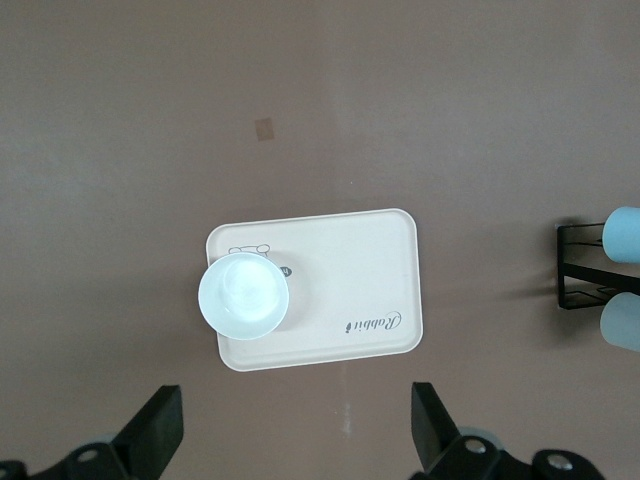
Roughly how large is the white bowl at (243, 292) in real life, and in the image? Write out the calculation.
True size ≈ 12.0 cm
Opposite edges: (198, 296), (288, 296)
Size in pixels = 288 − 198 = 90 px
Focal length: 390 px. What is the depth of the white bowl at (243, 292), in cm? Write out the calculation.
Depth = focal length × true size / size in pixels = 390 × 12.0 / 90 = 52.0 cm
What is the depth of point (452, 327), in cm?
60.1
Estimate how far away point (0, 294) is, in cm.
55.1
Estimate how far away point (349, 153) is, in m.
0.562
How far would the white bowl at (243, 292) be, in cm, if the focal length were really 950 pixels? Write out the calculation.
Depth = focal length × true size / size in pixels = 950 × 12.0 / 90 = 126.7 cm
